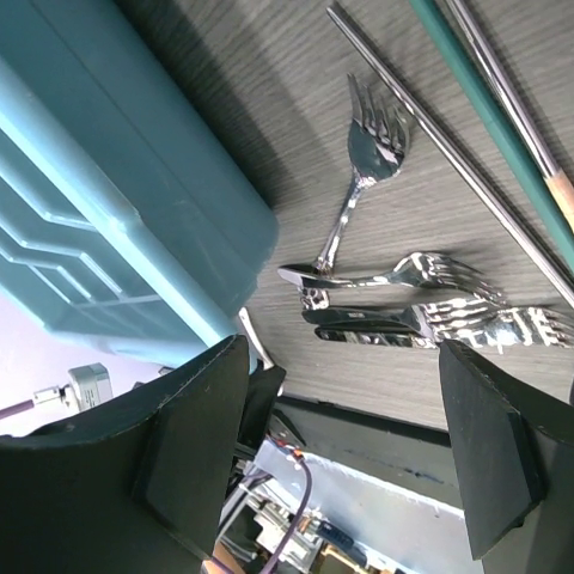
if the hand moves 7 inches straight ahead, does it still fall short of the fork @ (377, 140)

no

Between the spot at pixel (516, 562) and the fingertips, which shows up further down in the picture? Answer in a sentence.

In the picture, the spot at pixel (516, 562) appears further down.

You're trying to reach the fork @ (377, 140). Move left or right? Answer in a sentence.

In this image, the fork @ (377, 140) sits on the gripper's right.

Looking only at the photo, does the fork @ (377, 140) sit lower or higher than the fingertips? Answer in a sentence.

In the photo, the fork @ (377, 140) appears higher than the fingertips.

